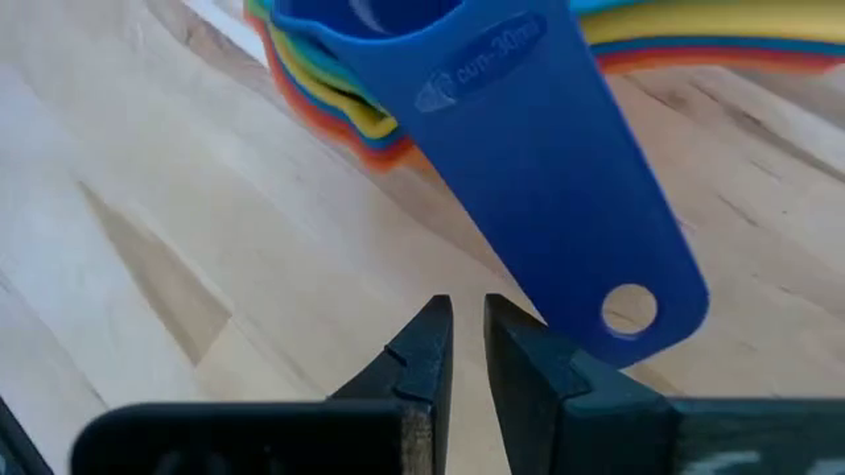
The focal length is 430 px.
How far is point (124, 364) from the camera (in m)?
0.205
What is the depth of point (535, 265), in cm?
8.9
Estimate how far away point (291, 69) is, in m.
0.106
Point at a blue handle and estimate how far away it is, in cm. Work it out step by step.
Location: (489, 83)
Endpoints: (457, 195), (596, 69)
Apparent size = sqrt((596 - 457)**2 + (195 - 69)**2) = 188 px
Physical size ~ 3.3 cm
Distance from the camera = focal length * physical size / apparent size = 430 * 3.3 / 188 = 7.5 cm
